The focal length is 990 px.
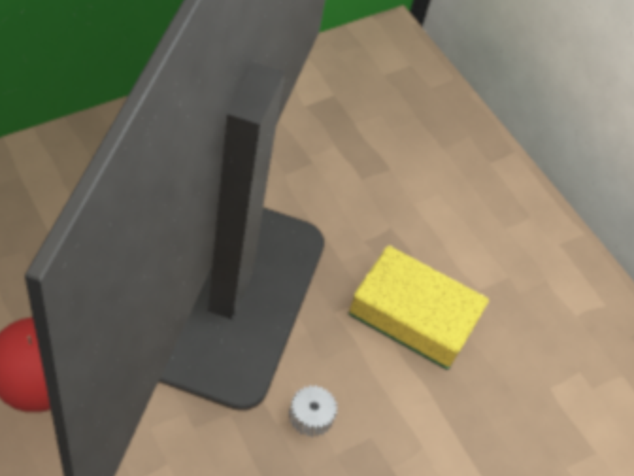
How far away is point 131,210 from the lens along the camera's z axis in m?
0.536

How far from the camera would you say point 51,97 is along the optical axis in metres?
1.013

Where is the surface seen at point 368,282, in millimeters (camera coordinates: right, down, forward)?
(47, 41, 933)

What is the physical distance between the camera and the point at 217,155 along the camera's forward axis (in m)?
0.730

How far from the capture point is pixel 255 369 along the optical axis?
2.931 ft

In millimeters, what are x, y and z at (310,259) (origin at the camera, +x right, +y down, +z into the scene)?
(-8, 21, 972)

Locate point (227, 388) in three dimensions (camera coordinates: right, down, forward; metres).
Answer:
(-0.080, 0.134, 0.878)

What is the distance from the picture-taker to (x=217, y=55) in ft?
2.045

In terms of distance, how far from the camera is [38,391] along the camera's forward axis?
797 millimetres

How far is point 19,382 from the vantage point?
79.2 cm

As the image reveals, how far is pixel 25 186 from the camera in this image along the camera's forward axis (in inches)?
38.85

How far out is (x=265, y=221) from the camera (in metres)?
0.990
